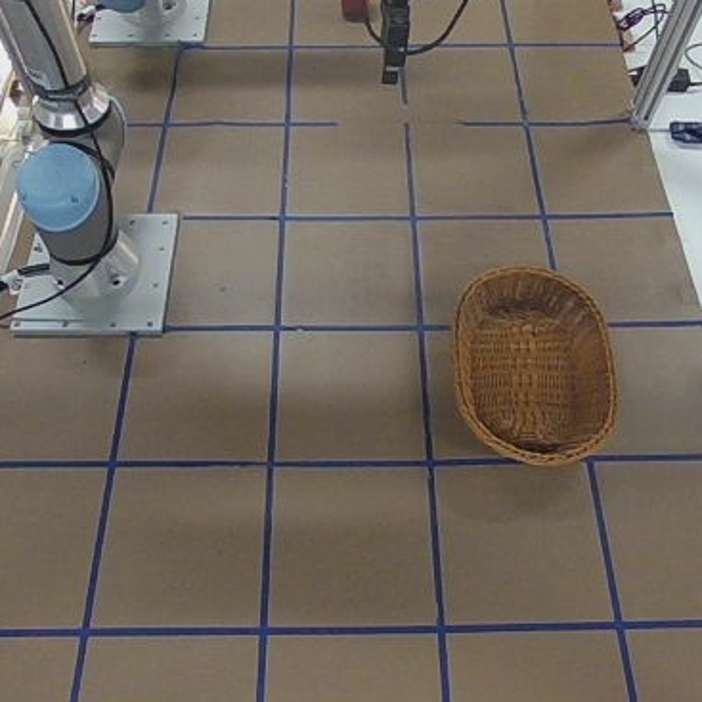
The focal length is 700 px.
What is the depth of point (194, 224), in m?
1.30
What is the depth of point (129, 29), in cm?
155.4
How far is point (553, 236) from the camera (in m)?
1.27
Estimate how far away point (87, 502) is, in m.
1.04
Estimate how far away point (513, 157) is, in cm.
137.5
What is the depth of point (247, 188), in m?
1.34
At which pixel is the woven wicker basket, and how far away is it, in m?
(534, 347), 1.141 m
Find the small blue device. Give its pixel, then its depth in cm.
(685, 131), 149.5 cm
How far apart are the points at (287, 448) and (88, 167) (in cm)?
51.5
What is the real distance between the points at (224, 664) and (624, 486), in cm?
62.2
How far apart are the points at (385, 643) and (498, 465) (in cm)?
30.7
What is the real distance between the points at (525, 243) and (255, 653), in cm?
81.8
